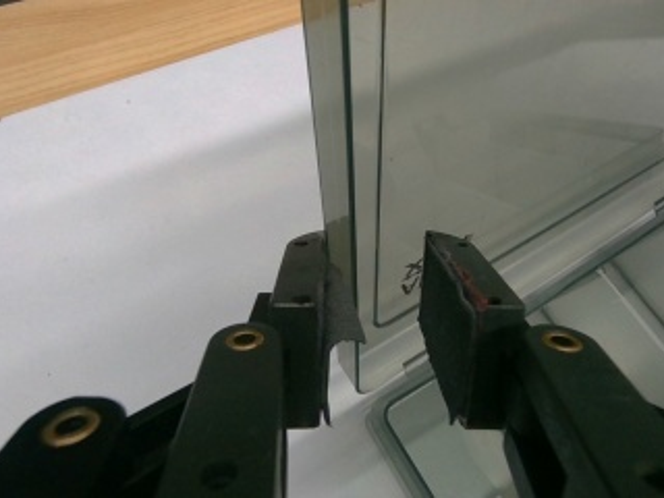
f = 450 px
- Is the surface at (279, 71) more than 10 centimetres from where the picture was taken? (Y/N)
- Y
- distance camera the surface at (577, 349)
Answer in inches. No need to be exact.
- around 3 inches
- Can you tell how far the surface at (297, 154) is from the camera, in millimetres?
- around 218 millimetres
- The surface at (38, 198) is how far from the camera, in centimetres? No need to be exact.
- around 19 centimetres
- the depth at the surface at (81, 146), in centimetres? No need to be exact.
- around 20 centimetres
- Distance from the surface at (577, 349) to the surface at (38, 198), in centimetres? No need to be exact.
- around 21 centimetres
